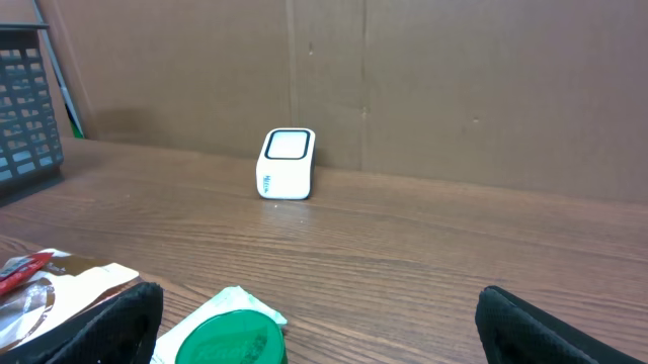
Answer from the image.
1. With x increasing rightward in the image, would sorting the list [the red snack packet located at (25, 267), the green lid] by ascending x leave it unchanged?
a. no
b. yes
b
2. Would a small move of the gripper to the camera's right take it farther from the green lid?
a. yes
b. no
a
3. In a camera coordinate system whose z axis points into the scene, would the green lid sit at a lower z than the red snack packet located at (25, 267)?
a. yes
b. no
a
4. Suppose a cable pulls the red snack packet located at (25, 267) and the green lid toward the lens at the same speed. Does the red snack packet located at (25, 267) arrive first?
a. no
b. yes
a
